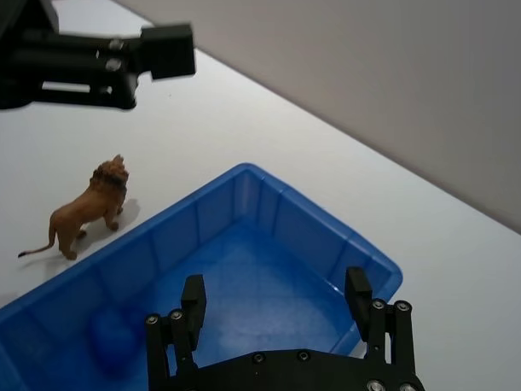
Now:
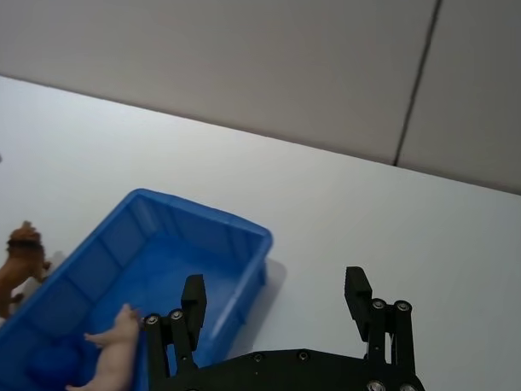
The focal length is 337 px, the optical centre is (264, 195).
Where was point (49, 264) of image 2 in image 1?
[121, 209]
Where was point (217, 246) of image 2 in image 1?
[314, 258]
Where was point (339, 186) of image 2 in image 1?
[458, 237]
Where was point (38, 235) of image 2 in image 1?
[127, 175]
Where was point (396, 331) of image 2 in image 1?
on the gripper
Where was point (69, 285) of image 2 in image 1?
[149, 245]
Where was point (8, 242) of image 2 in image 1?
[95, 172]
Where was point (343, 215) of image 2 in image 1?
[459, 273]
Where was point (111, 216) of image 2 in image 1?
[214, 183]
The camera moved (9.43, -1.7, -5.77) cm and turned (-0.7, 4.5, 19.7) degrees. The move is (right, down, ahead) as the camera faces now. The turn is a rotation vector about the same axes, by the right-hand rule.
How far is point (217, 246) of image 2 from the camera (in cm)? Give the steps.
In image 1: (314, 258)
Lens distortion: small
Corrected for the turn = (314, 258) rotated by (0.7, -4.5, -19.7) degrees = (305, 237)
Disparity in x = 305 - 217 = 88 px
Pixels from centre = 305 - 264 = 41 px
Depth = (focal length × move right - pixels from centre × move ahead) / disparity = (337 × 9.43 - 41 × (-5.77)) / 88 = (3177.91 - (-236.57)) / 88 = 3414.48 / 88 = 38.8 cm
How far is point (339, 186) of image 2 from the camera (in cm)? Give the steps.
In image 1: (458, 237)
Lens distortion: small
Corrected for the turn = (458, 237) rotated by (0.7, -4.5, -19.7) degrees = (427, 171)
Disparity in x = 427 - 339 = 88 px
Pixels from centre = 427 - 264 = 163 px
Depth = (focal length × move right - pixels from centre × move ahead) / disparity = (337 × 9.43 - 163 × (-5.77)) / 88 = (3177.91 - (-940.51)) / 88 = 4118.42 / 88 = 46.8 cm
